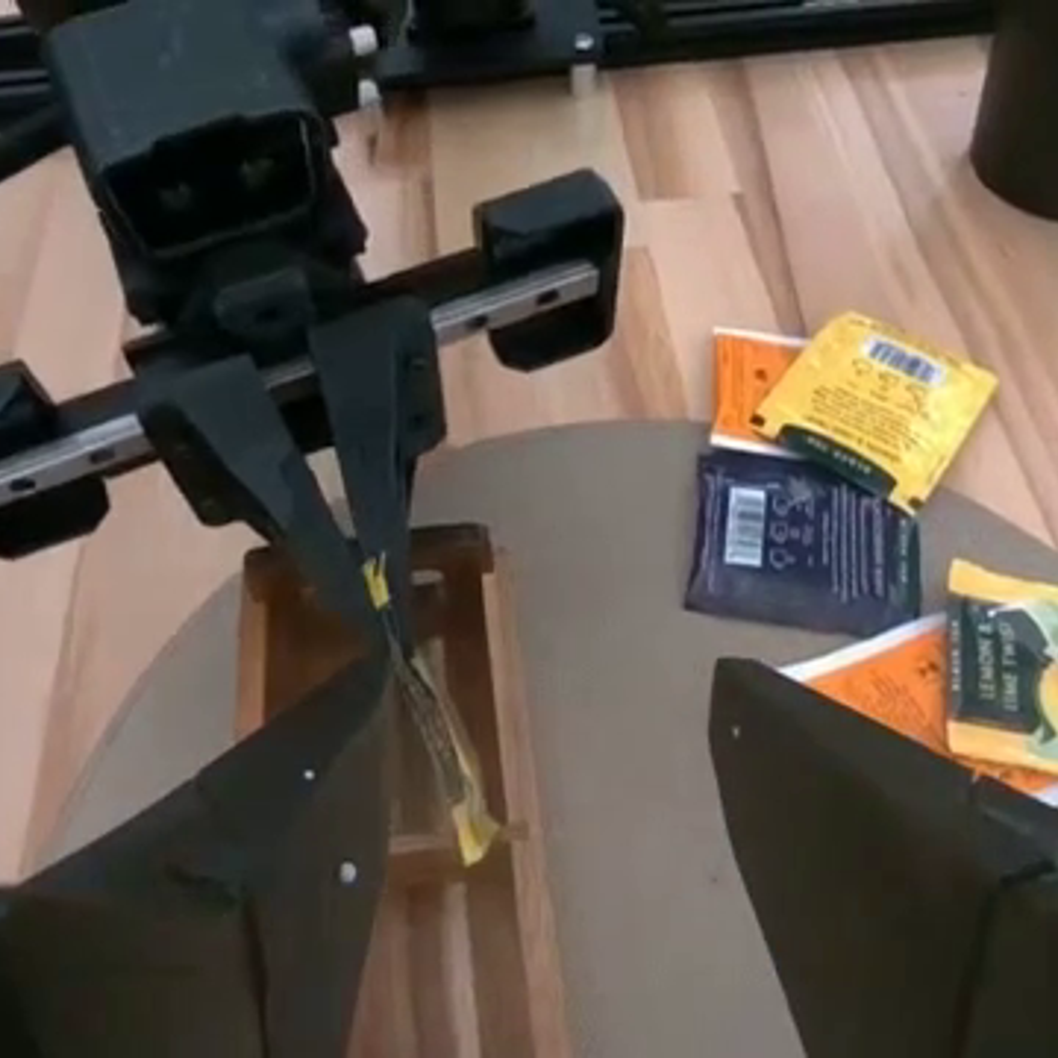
Does dragging the darker packet at (806, 559) rightward take it away from the middle of the image?

yes

If you index the photo as a matrix with rows counted from the top, does the orange packet at (753, 357) sit in an earlier row than the darker packet at (806, 559)?

yes

Sliding the orange packet at (753, 357) straight sideways out of the frame, which way is the longer trip, left or right?

left

